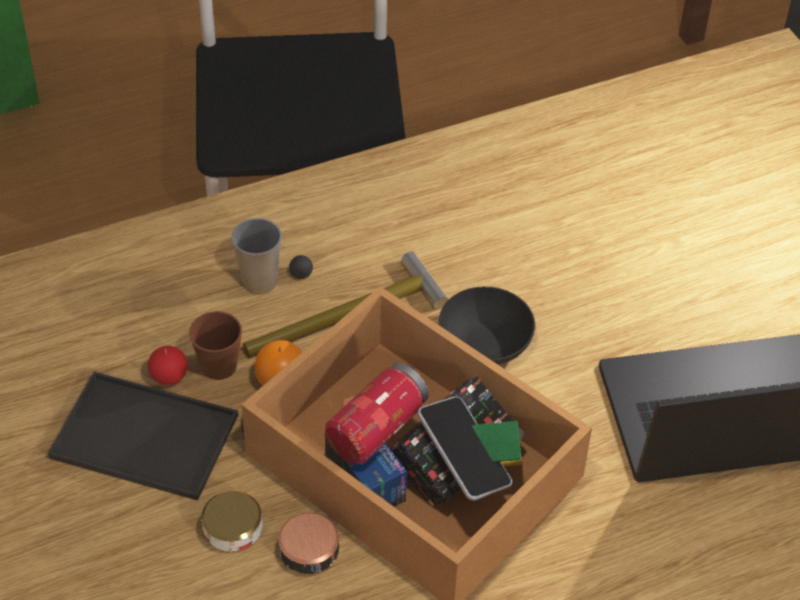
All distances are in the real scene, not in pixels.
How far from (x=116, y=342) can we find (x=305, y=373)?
0.339m

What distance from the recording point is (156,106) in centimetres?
423.6

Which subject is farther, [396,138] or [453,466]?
[396,138]

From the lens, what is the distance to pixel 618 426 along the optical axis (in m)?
2.511

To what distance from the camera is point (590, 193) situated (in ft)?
9.317

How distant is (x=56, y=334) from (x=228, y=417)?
32.3 cm

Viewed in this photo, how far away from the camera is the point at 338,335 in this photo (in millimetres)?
2484

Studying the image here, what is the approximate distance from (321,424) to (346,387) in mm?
79

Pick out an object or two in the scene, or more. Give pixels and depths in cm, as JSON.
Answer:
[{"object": "ball", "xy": [301, 267], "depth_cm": 267.3}]

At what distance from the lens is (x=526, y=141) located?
9.580ft

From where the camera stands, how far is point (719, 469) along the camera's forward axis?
246.1 cm

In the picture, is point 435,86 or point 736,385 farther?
point 435,86

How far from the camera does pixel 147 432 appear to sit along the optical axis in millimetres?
2494

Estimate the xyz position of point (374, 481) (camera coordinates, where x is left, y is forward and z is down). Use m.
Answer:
(0.036, 2.351, 0.255)

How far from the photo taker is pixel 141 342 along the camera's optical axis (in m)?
2.610

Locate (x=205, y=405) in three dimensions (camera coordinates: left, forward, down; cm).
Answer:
(29.3, 252.0, 15.9)

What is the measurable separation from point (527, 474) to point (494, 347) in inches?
9.53

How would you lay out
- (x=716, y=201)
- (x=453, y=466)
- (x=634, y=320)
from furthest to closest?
(x=716, y=201) → (x=634, y=320) → (x=453, y=466)
